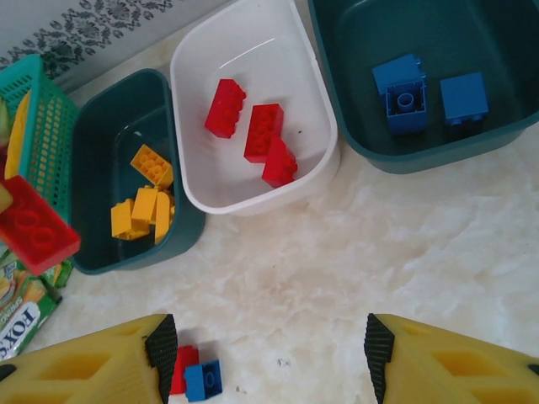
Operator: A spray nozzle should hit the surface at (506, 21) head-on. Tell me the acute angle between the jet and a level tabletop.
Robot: 8 deg
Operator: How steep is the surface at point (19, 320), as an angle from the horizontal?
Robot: 13 deg
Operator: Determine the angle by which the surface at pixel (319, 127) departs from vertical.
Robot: 86 deg
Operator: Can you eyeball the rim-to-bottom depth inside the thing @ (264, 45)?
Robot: 6 centimeters
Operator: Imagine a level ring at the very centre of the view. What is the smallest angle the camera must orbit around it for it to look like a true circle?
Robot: 29 deg
